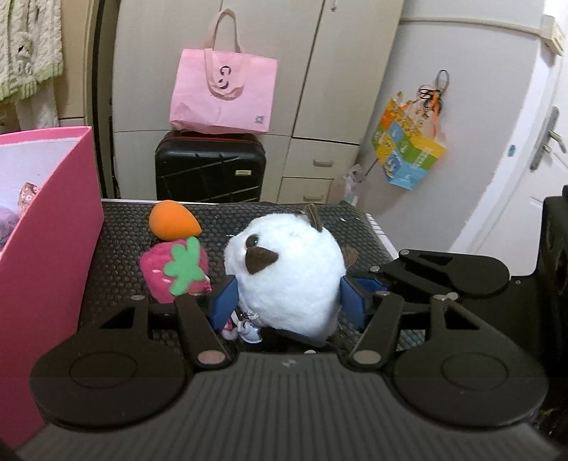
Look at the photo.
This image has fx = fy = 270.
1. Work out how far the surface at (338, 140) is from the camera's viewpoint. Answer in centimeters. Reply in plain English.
The surface at (338, 140) is at a depth of 110.2 cm.
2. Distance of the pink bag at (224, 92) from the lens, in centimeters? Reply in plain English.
Along the camera's viewing axis, the pink bag at (224, 92) is 72.6 cm out.
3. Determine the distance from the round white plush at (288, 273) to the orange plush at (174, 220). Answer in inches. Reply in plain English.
From the round white plush at (288, 273) to the orange plush at (174, 220) it is 5.7 in.
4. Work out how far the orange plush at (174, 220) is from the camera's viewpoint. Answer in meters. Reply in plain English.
The range from the camera to the orange plush at (174, 220) is 0.233 m.
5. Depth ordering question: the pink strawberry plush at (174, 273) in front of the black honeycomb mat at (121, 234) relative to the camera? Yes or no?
Yes
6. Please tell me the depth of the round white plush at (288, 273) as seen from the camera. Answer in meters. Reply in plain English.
The depth of the round white plush at (288, 273) is 0.139 m.
